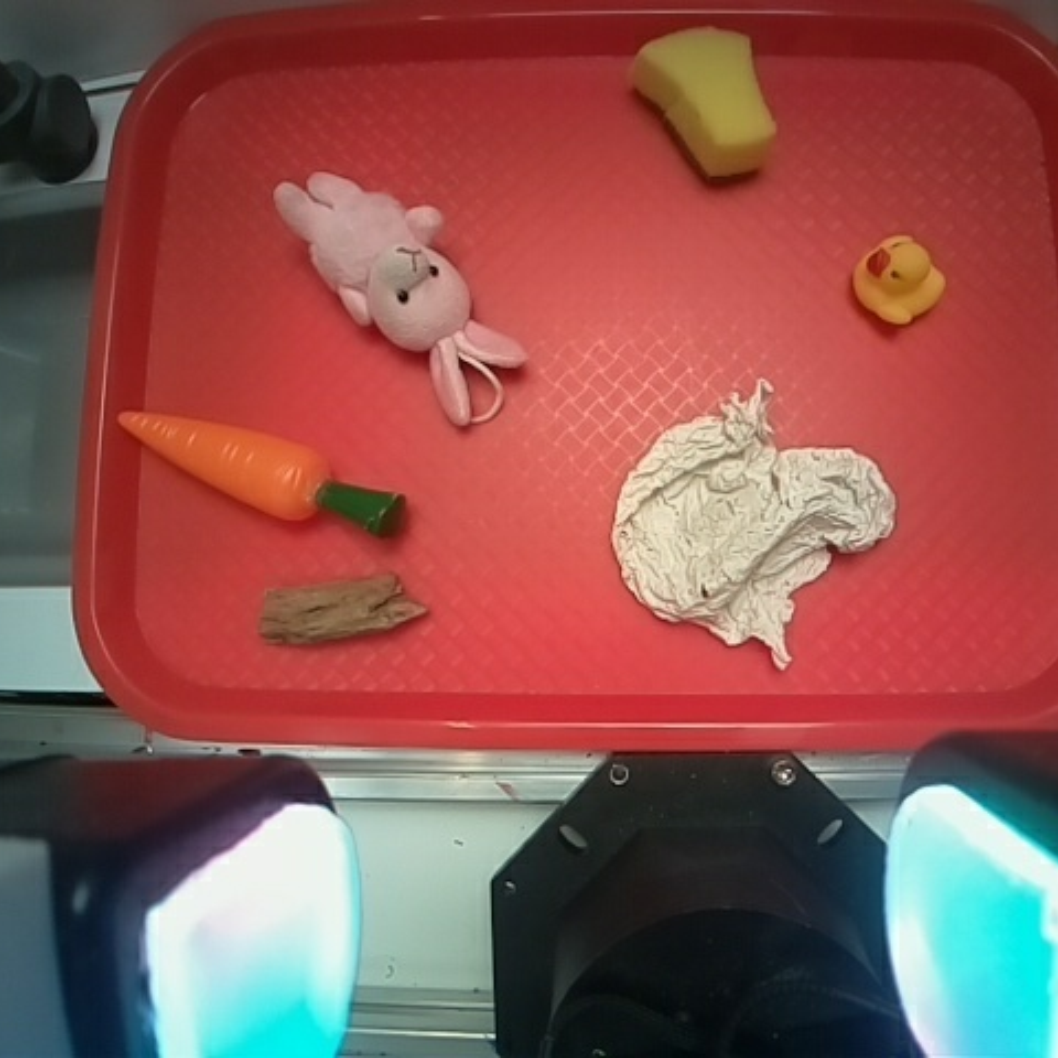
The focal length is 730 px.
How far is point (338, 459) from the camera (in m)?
0.29
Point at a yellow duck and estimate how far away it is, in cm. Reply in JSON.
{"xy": [900, 281], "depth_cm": 27.2}
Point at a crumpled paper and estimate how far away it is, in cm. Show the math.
Pixel: (741, 525)
Endpoints: (667, 621), (803, 447)
Size in the image = √((803 - 667)² + (621 - 447)²) = 221 px
Physical size ≈ 8.3 cm
Depth = focal length · physical size / size in the image = 730 · 8.3 / 221 = 27.4 cm
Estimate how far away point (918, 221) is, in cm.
29.3
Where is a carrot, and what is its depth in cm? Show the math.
Pixel: (254, 468)
Endpoints: (247, 505), (273, 436)
Size in the image = √((273 - 247)² + (505 - 436)²) = 74 px
Physical size ≈ 2.8 cm
Depth = focal length · physical size / size in the image = 730 · 2.8 / 74 = 27.6 cm
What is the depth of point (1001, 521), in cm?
28.1
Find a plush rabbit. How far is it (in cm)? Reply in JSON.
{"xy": [393, 281], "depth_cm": 26.6}
